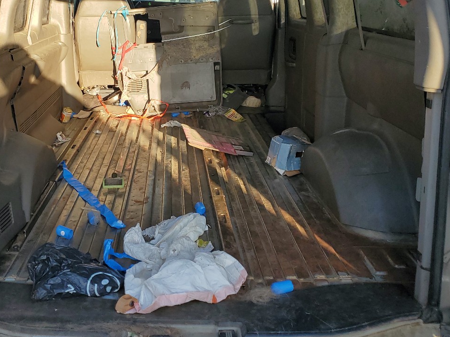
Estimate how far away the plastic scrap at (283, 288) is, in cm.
186.7
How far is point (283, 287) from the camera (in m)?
1.846
